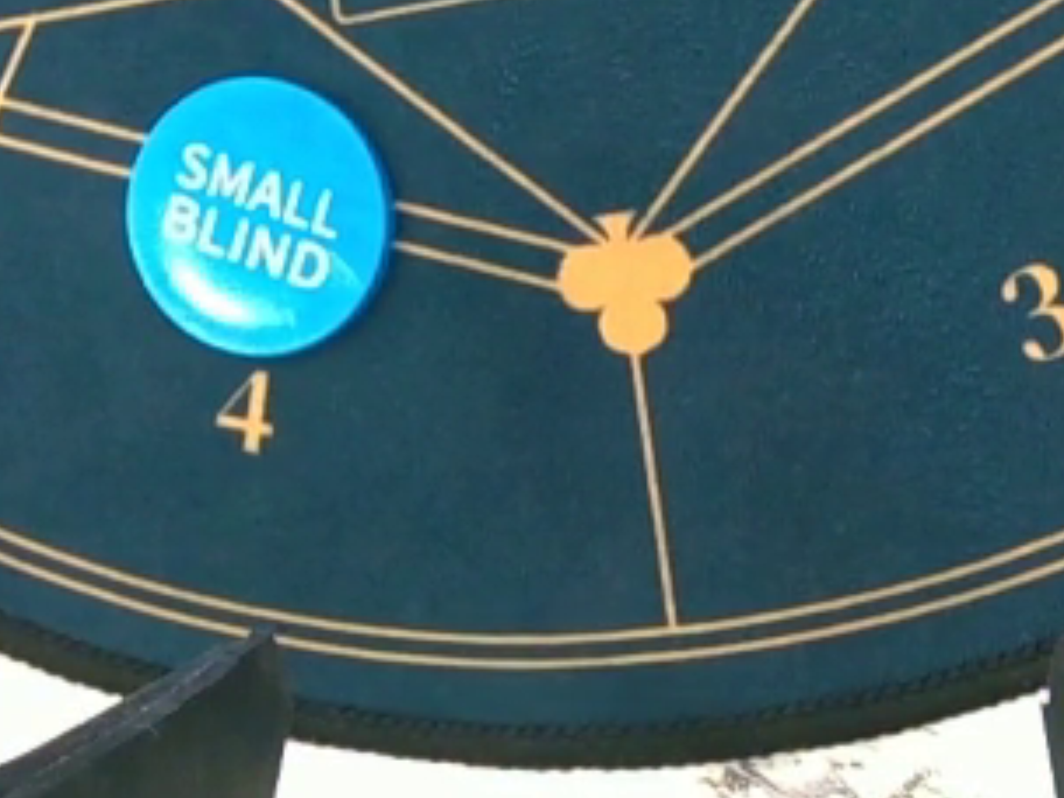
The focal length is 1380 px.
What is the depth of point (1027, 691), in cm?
24.9
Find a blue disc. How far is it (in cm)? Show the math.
Location: (257, 183)
Opposite edges: (260, 78), (260, 355)
Apparent span = 355 - 78 = 277 px
Real span ~ 5.0 cm
Depth = focal length * real span / apparent span = 1380 * 5.0 / 277 = 24.9 cm
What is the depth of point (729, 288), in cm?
24.6
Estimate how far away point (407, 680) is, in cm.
26.3
